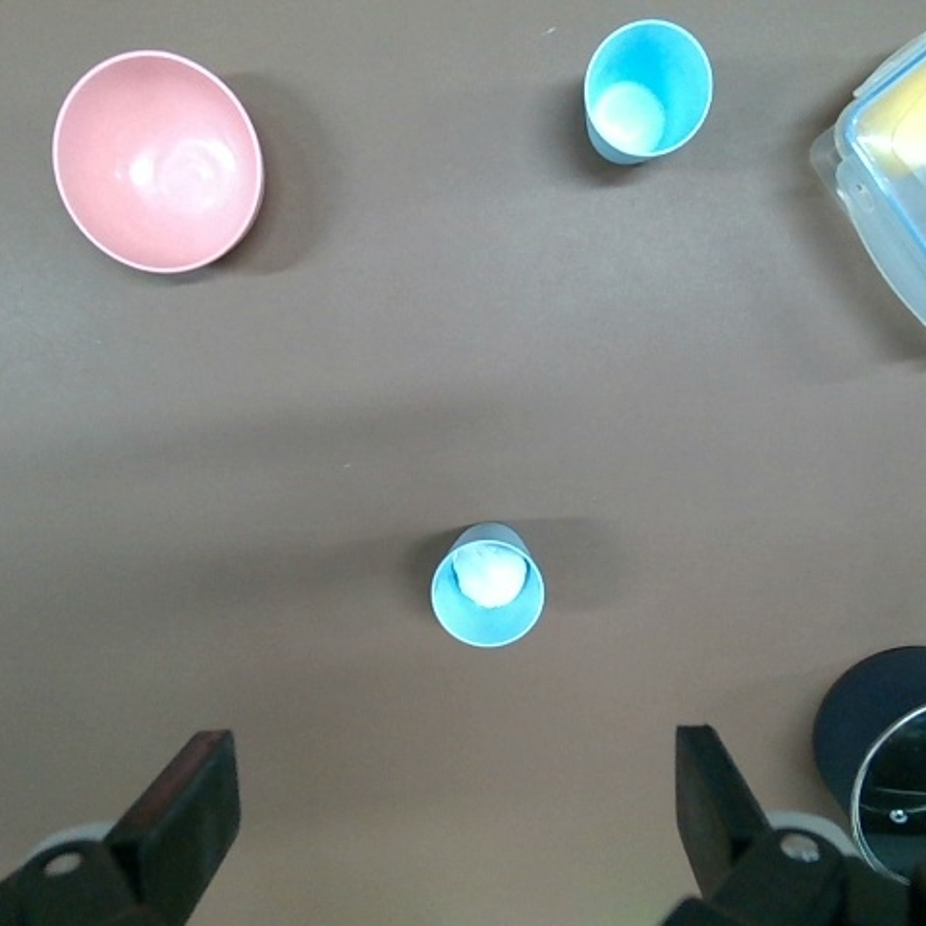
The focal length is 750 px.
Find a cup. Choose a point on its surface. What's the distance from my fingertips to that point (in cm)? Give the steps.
Where the fingertips would meet: at (459, 737), depth ≈ 16.4 cm
Cup: at (651, 76), depth ≈ 51.0 cm
Ahead = object depth - fingertip depth = 51.0 - 16.4 = 34.6 cm
Right of the fingertips ≈ 10.9 cm
Down from the fingertips ≈ -32.8 cm
Straight-line distance = √(ahead² + right² + down²) = √(34.6² + 10.9² + (-32.8)²) = 48.9 cm
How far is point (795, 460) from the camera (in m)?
0.575
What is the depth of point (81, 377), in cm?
56.6
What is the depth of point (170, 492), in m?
0.584
